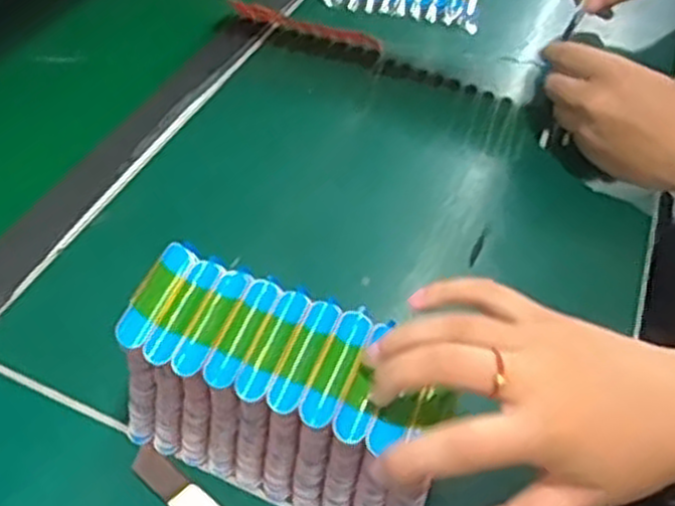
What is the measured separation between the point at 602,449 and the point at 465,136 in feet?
1.253

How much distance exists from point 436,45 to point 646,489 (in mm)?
524

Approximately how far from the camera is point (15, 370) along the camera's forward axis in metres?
0.440

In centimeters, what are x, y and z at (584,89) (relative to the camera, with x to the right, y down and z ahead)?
(17.6, -12.0, 60.2)

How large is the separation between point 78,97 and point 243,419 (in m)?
0.658

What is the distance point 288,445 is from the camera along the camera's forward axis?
15.30 inches

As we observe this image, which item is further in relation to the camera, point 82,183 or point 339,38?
point 339,38

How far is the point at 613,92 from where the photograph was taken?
594 millimetres

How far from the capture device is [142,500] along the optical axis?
393 mm

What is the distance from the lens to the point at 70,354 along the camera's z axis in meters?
0.453

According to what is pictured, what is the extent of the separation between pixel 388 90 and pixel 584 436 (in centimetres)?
42.6

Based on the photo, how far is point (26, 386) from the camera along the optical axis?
1.415 feet

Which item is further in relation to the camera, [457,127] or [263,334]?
[457,127]

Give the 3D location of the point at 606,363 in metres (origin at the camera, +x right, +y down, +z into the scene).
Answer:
(0.110, 0.045, 0.355)

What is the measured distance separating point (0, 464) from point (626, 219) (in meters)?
0.461

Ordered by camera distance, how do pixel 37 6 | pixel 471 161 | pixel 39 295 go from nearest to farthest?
pixel 39 295
pixel 471 161
pixel 37 6

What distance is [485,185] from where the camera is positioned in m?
0.612

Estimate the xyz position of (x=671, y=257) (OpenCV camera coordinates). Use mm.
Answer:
(285, 2, 738)

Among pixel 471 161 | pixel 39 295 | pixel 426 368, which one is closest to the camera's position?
pixel 426 368

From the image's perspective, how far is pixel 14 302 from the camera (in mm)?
474

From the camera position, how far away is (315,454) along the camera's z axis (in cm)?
39.0

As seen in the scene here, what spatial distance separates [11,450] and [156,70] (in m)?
0.612

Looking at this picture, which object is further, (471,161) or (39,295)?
(471,161)
